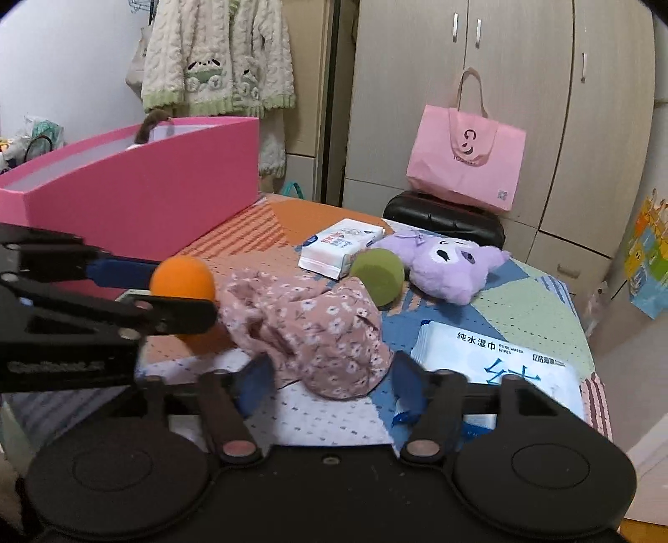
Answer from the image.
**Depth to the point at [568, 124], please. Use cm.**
63.7

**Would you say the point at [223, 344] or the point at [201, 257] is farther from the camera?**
point at [201, 257]

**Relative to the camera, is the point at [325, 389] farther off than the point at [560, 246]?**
No.

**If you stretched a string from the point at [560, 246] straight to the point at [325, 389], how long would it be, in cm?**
106.9

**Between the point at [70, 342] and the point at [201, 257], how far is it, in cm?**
21.0

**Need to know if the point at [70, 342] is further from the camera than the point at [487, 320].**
No.

